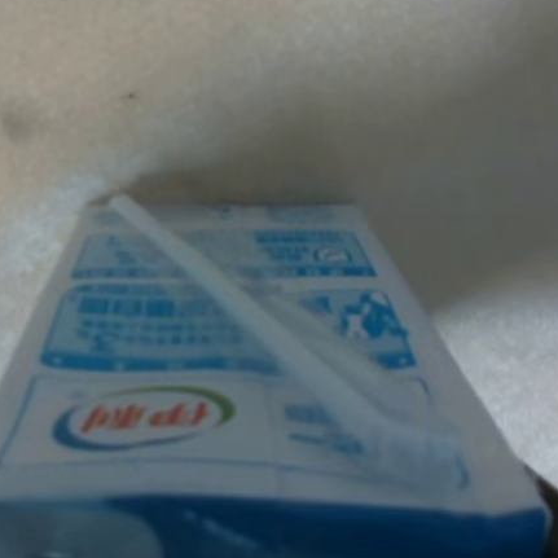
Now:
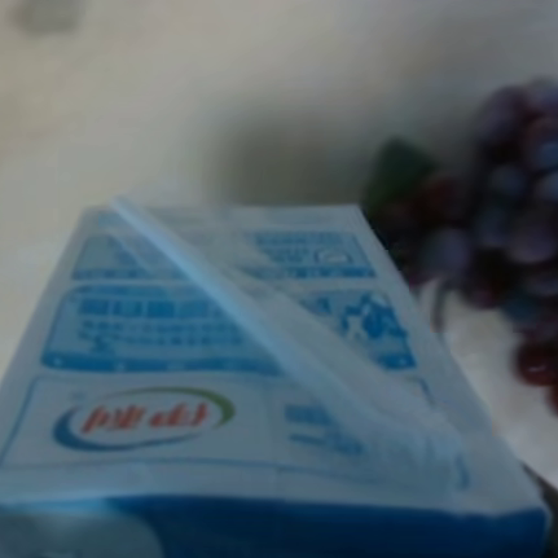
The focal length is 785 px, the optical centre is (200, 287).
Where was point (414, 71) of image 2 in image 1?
out of view
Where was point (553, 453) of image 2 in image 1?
out of view
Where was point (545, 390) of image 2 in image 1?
out of view
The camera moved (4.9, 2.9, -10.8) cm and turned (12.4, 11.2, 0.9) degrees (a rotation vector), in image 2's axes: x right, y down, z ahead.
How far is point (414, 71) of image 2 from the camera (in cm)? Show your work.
In image 1: out of view, so can't triangulate
Depth ≈ 30.4 cm
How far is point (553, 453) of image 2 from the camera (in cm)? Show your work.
In image 1: out of view, so can't triangulate
Depth ≈ 35.0 cm
